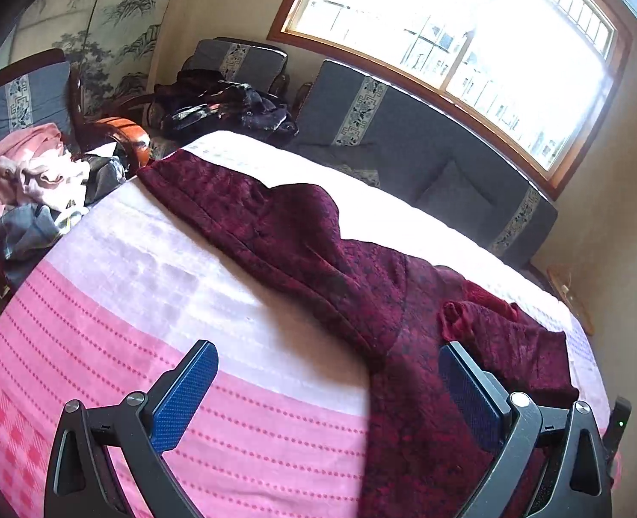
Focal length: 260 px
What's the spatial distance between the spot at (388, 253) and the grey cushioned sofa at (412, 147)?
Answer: ~40.5 in
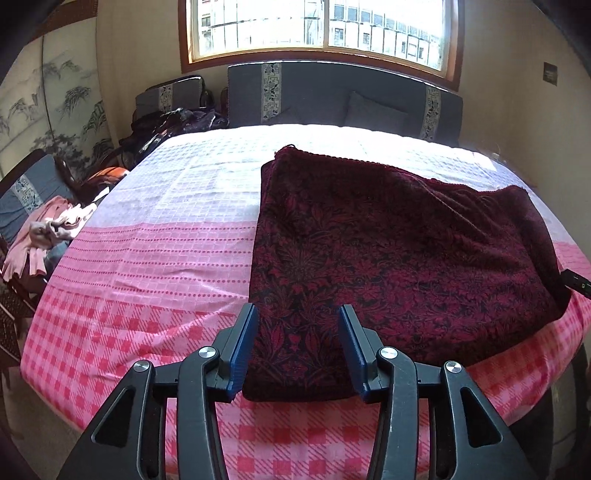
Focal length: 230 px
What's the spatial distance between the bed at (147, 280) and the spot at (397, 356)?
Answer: ~10.3 in
